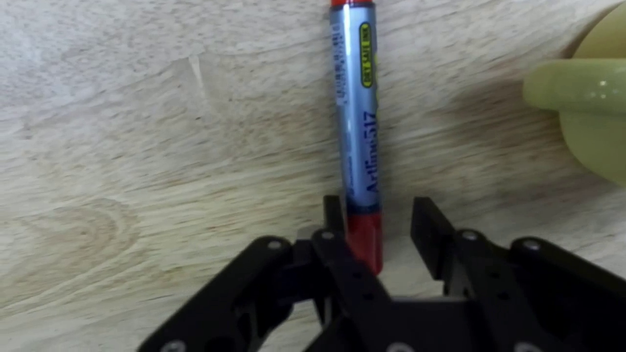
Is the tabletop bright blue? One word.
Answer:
No
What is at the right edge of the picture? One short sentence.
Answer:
It is a pale green, rounded object with a handle-like part.
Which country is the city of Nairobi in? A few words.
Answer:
Kenya, in East Africa
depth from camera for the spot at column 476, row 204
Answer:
0.184 m.
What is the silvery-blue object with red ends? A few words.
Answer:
An Artline marker pen
